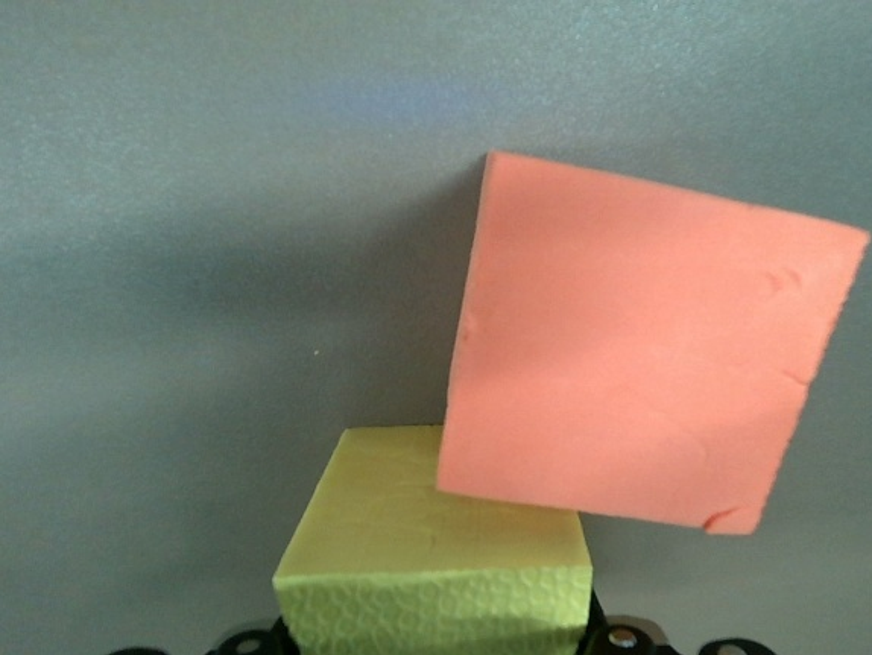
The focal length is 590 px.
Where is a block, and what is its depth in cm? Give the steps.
Pixel: (646, 322)
Edge pixels: (461, 319), (806, 387)
Size in the image = √((806 − 461)² + (387 − 319)²) = 352 px
Physical size ≈ 6.0 cm
Depth = focal length × physical size ÷ size in the image = 590 × 6.0 ÷ 352 = 10.1 cm
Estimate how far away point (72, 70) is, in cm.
13.3
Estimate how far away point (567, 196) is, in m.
0.09
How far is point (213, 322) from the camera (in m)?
0.15
